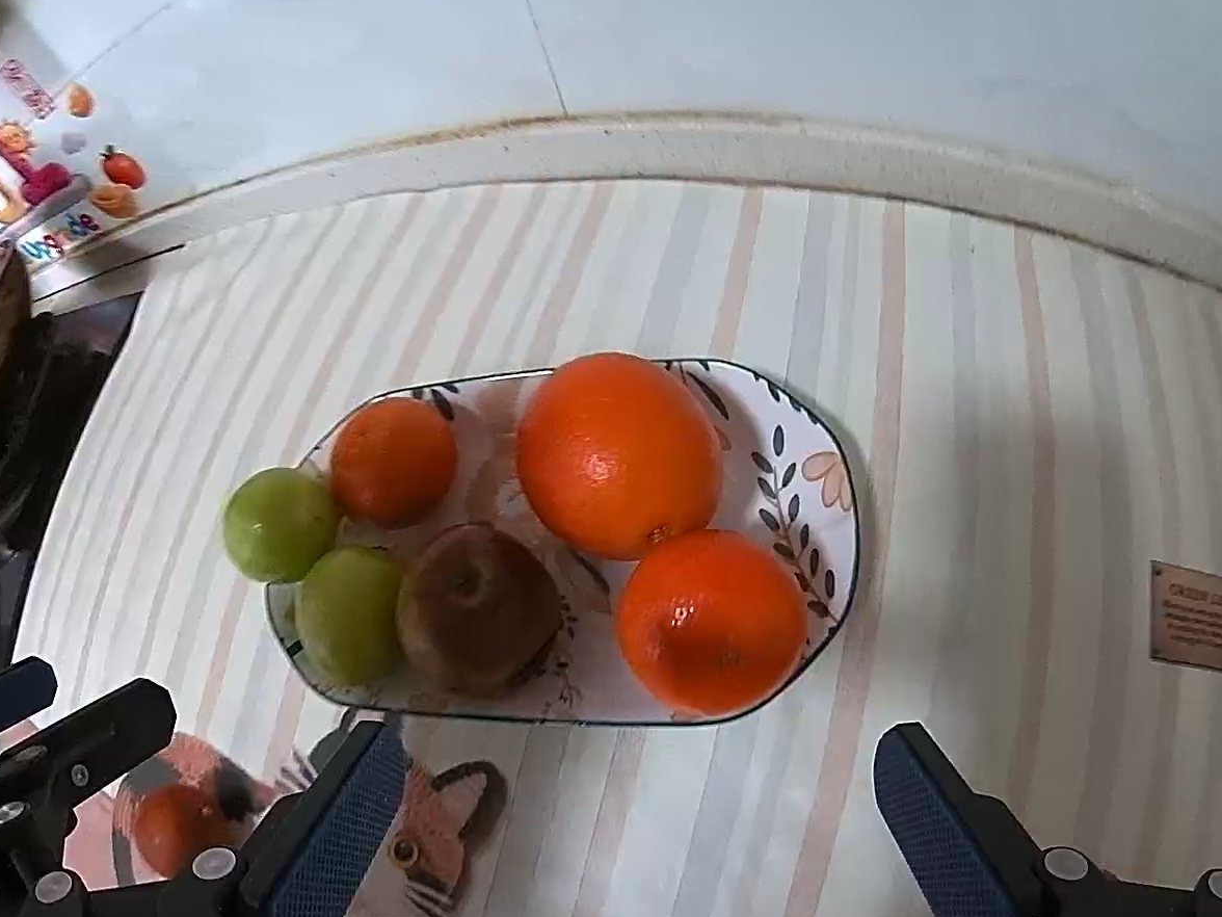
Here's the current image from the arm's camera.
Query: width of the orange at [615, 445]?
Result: It measures about 0.069 metres.
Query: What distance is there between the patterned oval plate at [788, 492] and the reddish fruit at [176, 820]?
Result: About 0.327 metres.
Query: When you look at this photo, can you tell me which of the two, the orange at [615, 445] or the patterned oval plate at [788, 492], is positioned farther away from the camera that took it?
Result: The patterned oval plate is farther.
